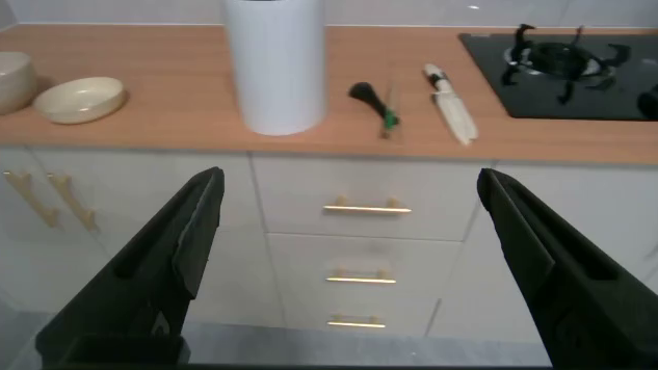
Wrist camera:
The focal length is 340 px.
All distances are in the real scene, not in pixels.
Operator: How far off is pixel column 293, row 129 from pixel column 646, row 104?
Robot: 0.591 m
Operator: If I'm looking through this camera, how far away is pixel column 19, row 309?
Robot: 0.969 m from the camera.
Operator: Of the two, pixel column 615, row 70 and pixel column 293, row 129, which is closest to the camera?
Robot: Pixel column 293, row 129 is in front.
